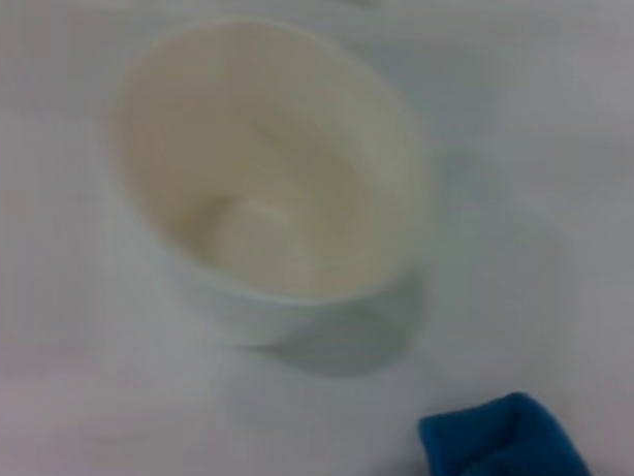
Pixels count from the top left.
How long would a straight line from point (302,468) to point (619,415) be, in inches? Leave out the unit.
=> 4.9
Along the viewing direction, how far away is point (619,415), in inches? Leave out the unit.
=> 9.4
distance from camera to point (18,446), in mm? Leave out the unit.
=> 189
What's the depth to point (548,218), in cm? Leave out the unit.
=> 27.0
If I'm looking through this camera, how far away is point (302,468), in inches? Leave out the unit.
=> 8.1
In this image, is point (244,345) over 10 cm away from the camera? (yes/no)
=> yes
